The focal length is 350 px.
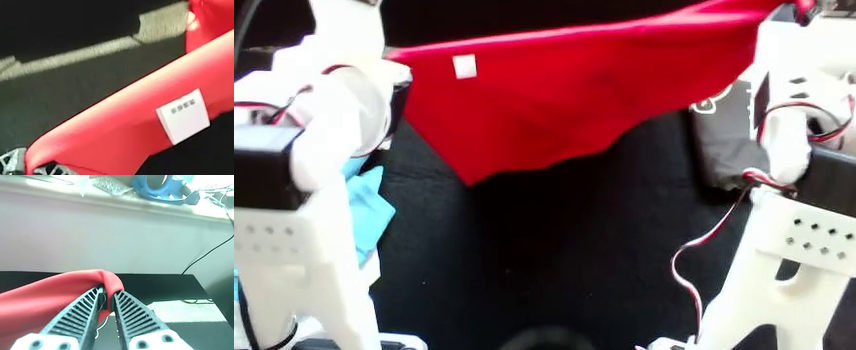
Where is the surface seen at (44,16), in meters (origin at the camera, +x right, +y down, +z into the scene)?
(-0.090, -0.089, 0.436)

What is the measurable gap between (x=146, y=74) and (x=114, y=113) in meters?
0.257

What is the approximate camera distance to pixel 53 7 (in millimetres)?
442

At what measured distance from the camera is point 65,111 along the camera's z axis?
1.251 feet

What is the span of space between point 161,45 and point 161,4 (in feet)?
0.183

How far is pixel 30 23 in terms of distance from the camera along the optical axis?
433mm

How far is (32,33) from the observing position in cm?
42.6

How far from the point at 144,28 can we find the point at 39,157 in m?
0.314

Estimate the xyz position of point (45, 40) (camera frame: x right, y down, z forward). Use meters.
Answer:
(-0.087, -0.057, 0.421)

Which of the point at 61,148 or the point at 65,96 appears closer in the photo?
the point at 61,148

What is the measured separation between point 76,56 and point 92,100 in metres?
0.060

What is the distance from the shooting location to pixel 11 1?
0.448 meters

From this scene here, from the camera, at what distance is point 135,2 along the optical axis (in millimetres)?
440

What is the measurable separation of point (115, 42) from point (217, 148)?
16.3cm

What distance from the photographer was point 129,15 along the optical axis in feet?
1.421

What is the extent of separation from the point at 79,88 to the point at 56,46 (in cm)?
6.3

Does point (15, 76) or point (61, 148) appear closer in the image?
point (61, 148)

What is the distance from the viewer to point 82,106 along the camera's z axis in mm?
384

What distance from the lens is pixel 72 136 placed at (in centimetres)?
13.9

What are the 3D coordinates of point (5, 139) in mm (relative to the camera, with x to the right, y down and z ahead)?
(-122, 56, 368)
